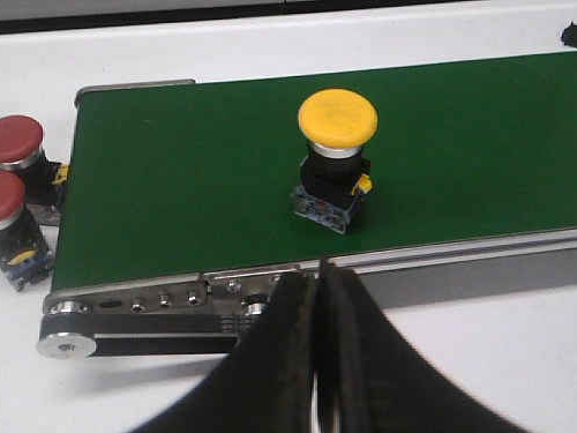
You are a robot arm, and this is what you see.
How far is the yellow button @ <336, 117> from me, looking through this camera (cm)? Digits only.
26.6
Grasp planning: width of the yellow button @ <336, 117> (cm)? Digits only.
3.7
